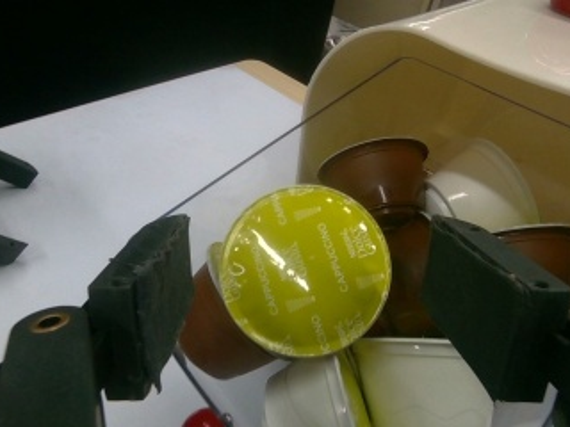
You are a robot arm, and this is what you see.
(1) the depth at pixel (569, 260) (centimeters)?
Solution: 14.1 centimeters
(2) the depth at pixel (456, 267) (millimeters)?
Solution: 83 millimeters
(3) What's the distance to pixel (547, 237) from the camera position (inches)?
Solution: 5.5 inches
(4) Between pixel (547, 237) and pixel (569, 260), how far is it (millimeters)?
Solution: 12 millimeters
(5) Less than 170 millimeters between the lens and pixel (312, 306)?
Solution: yes
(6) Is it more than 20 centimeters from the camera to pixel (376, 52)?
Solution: no
